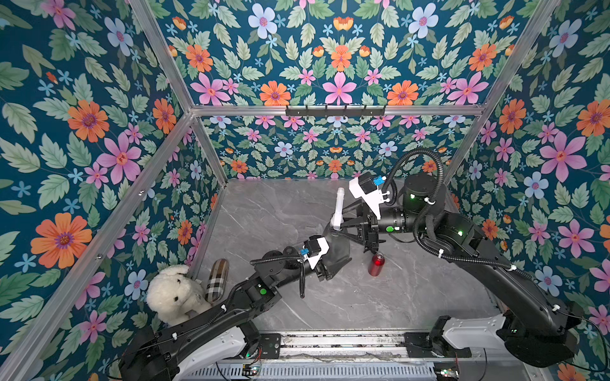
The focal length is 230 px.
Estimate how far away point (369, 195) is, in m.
0.452
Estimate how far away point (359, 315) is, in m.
0.819
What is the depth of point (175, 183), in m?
0.897
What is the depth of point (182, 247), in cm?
93.6
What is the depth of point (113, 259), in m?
0.635
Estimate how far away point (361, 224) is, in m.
0.458
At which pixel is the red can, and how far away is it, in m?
(375, 267), 0.873 m
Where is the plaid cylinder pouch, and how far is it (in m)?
(217, 279), 0.867 m
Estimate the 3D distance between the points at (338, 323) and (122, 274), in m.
0.675
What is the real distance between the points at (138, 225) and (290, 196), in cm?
61.4
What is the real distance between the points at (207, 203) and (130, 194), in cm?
47.8
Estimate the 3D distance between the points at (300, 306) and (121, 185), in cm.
67.0
